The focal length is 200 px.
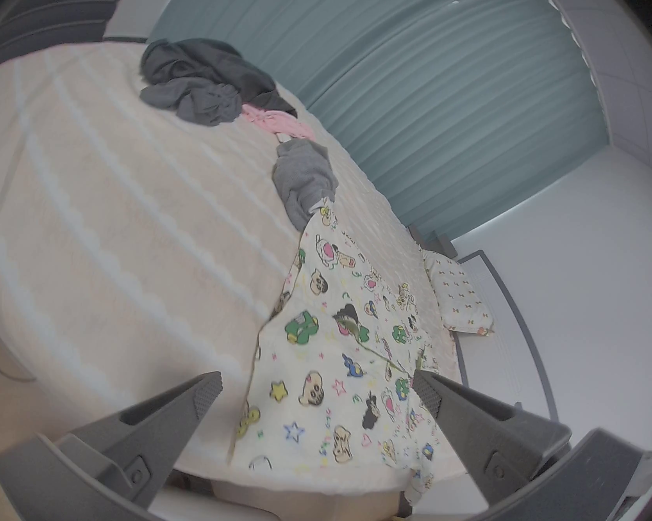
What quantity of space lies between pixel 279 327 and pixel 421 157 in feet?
5.589

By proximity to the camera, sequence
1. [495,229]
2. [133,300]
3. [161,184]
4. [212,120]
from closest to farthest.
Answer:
[133,300], [161,184], [212,120], [495,229]

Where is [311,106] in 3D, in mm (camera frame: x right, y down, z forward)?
(-91, -1127, 1284)

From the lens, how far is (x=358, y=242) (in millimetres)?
563

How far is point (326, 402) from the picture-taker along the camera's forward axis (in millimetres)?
221

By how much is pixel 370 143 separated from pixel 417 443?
1.698 m

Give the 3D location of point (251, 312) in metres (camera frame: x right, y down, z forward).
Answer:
(-0.083, 0.058, 0.214)

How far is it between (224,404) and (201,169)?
301 mm

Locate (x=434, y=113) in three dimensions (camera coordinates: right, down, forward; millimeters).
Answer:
(791, -1079, 1198)

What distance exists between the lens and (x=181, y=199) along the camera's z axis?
20.8cm

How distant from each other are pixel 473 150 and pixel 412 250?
1.040 m

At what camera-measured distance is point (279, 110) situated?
50.6 centimetres

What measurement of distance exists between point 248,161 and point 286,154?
0.339ft

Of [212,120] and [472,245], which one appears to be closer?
[212,120]

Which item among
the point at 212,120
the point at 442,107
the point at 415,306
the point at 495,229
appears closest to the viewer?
the point at 212,120

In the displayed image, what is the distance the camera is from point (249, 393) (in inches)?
6.39

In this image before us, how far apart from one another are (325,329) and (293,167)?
0.292m

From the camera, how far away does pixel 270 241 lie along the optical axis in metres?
0.299

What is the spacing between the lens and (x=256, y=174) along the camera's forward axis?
1.167 ft

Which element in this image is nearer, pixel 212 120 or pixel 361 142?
pixel 212 120

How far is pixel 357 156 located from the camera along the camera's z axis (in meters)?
1.497

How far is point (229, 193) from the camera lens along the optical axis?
0.917 feet

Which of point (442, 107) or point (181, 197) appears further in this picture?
point (442, 107)
